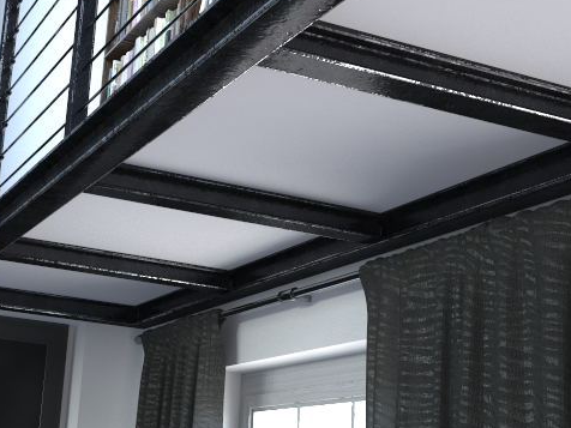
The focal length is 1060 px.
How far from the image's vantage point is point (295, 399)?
3408 mm

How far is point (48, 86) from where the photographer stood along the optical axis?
4.38m

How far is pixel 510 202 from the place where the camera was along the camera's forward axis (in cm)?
237

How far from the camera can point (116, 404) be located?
4233 mm

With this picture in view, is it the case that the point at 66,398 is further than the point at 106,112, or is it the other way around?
the point at 66,398

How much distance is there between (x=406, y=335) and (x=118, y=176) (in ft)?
2.53

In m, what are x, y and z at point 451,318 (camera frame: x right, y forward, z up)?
(0.37, 2.43, -0.23)

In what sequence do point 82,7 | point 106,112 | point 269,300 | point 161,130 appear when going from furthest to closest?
point 269,300
point 82,7
point 106,112
point 161,130

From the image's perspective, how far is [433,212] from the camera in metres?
2.63

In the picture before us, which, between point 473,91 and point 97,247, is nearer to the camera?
point 473,91

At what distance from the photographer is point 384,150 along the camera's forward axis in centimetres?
231

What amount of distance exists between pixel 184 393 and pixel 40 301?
2.80 ft

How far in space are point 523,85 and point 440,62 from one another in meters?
0.18

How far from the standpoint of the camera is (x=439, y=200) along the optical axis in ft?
8.59

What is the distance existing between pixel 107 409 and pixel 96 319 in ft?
1.20

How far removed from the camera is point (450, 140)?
2234mm

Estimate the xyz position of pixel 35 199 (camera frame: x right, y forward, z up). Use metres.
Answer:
(-0.60, 2.51, 0.03)

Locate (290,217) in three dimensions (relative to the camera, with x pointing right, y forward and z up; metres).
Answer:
(0.01, 2.68, -0.01)

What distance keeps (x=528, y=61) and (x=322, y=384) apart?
1686mm

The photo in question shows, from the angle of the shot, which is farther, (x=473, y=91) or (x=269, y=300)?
(x=269, y=300)

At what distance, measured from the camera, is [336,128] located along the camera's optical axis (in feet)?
7.18

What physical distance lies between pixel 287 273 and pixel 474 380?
978 millimetres

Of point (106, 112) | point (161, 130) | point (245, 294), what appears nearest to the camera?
point (161, 130)
